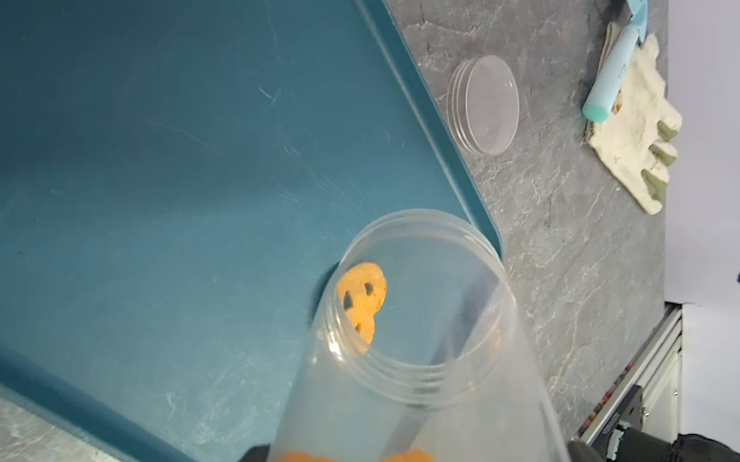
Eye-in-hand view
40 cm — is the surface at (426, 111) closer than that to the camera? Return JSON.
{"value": true}
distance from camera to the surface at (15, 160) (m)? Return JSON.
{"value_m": 0.149}
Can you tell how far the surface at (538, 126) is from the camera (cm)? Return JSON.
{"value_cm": 35.4}
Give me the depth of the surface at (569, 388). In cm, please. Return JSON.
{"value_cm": 43.6}
